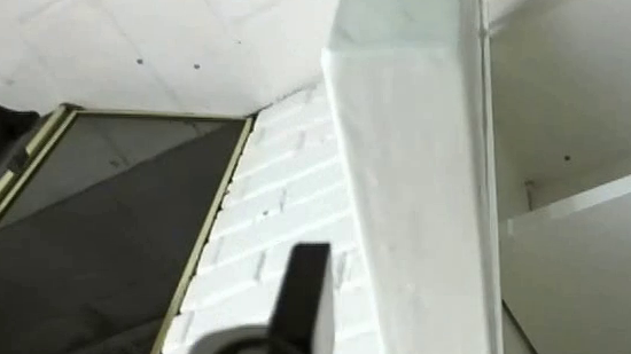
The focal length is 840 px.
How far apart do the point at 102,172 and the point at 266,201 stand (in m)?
0.435

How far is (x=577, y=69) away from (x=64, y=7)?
0.874 metres

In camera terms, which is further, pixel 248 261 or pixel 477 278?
pixel 248 261

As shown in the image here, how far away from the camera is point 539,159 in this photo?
4.466 ft

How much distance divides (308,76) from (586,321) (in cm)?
69.2

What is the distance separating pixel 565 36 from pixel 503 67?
10.7 centimetres

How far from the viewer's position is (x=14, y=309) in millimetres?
1307

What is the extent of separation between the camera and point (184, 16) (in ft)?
4.807

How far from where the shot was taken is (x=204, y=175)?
1.452 metres

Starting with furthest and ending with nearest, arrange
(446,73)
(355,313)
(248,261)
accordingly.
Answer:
1. (248,261)
2. (355,313)
3. (446,73)

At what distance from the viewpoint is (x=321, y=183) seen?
118.6 centimetres

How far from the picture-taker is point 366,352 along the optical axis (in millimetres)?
843

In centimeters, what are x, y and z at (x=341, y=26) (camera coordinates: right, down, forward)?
(0.5, -3.0, 16.9)

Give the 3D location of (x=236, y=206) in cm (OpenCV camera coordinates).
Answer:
(-11.6, 4.5, 128.8)

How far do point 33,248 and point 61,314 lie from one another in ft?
0.640

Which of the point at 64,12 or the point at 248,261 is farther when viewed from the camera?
the point at 64,12

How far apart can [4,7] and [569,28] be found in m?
0.964

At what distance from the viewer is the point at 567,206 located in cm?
92.7

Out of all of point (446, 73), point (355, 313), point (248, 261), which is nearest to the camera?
point (446, 73)

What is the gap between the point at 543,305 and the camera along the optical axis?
1.011 metres

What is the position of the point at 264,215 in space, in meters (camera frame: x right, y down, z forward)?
(-0.070, 0.055, 1.213)

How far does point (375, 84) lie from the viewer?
0.163 meters

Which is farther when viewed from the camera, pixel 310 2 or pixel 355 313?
pixel 310 2
